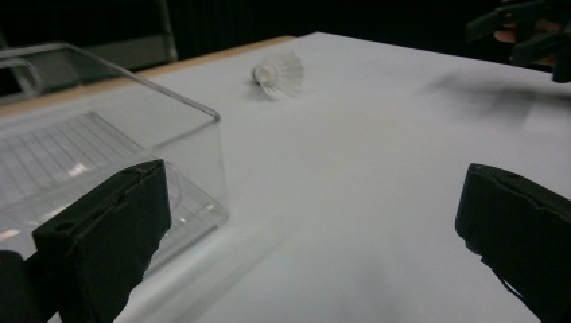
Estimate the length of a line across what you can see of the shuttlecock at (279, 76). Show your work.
Actual span ≈ 6.8 cm
Endpoints: (252, 76), (303, 76)
Span in the image = 303 − 252 = 51 px
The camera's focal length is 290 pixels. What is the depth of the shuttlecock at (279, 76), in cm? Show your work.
Depth = focal length × actual span / span in the image = 290 × 6.8 / 51 = 38.7 cm
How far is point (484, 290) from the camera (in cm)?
16.5
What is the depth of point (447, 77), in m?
0.453
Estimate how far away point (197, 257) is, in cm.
17.7
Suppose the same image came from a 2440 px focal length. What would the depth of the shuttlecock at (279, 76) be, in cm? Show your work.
Depth = focal length × actual span / span in the image = 2440 × 6.8 / 51 = 325.3 cm
